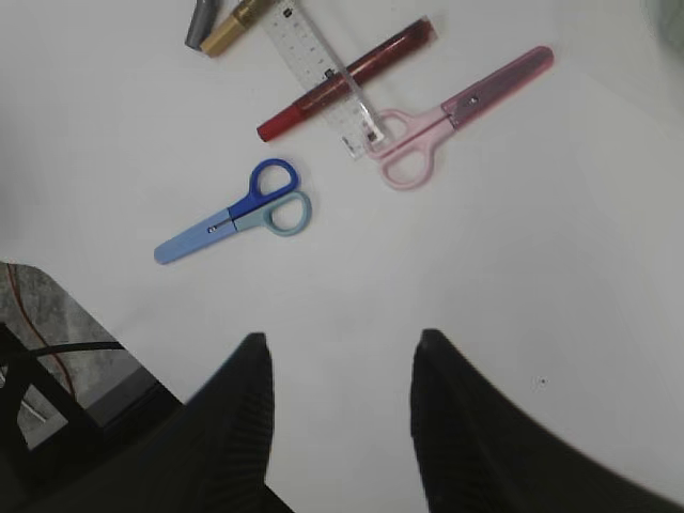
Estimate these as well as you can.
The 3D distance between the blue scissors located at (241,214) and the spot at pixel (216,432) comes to 11.4 inches.
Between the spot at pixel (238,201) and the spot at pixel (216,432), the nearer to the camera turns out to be the spot at pixel (216,432).
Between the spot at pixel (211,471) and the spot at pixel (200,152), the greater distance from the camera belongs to the spot at pixel (200,152).
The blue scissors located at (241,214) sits 14.2 inches from the camera.
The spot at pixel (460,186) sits 12.8 inches from the camera.
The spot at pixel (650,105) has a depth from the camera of 11.7 inches.
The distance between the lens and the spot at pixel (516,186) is 12.5 inches.
